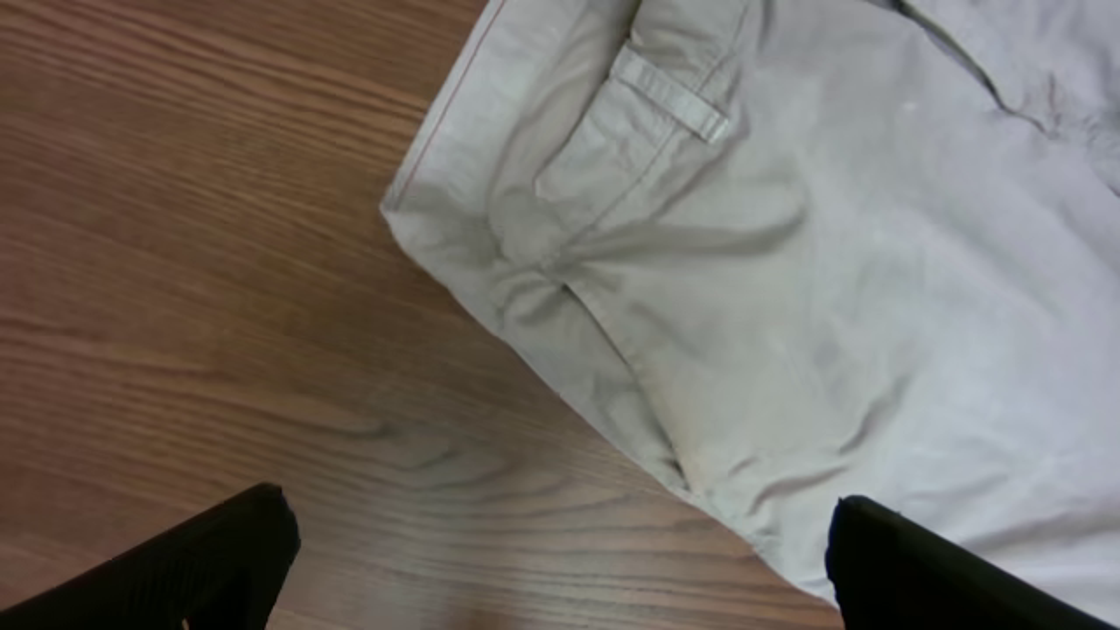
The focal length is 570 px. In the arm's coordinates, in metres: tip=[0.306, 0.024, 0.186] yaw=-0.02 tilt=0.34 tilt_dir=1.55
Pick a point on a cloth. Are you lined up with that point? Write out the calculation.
Cloth: at (760, 202)
Where the gripper would land: (561, 338)
Error right in the picture ≈ 0.097 m
Error up in the picture ≈ 0.070 m
Picture right, in the arm's axes = (cos(yaw), sin(yaw)) = (cos(-0.02), sin(-0.02)) = (1.000, -0.020)
Picture up, in the arm's axes = (-sin(yaw), cos(yaw)) = (0.020, 1.000)
Move = error right × picture right + error up × picture up = 0.097 × (1.000, -0.020) + 0.070 × (0.020, 1.000) = (0.098, 0.068) m
Target = tip + move = (0.306, 0.024) + (0.098, 0.068) = (0.404, 0.092) m
Length of the move = √(0.098² + 0.068²) = 0.119 m
Lined up (within 0.02 m)? 0.119 ≥ 0.02, so no
